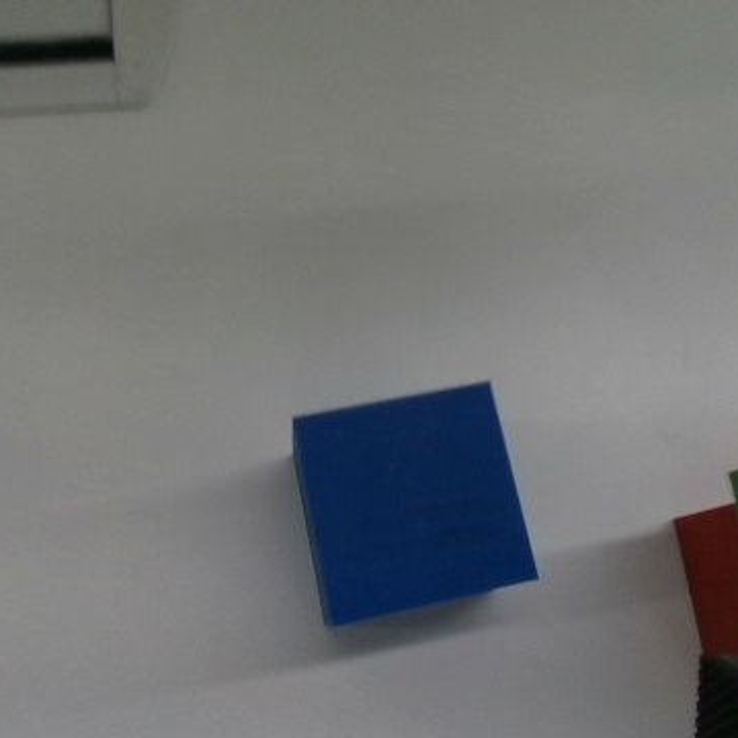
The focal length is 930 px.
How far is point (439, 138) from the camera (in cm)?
29.0
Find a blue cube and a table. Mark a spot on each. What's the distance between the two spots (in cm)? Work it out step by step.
Blue cube: pixel (411, 509), depth ≈ 21.6 cm
Table: pixel (58, 370), depth ≈ 27.2 cm
Offset in the image plane ≈ 10.8 cm
Depth offset = 27.2 - 21.6 = 5.6 cm
Straight-line distance = sqrt(offset in the image plane^2 + depth offset^2) = sqrt(10.8^2 + 5.6^2) = 12.2 cm
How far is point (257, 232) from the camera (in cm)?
28.3
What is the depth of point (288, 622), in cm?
26.1
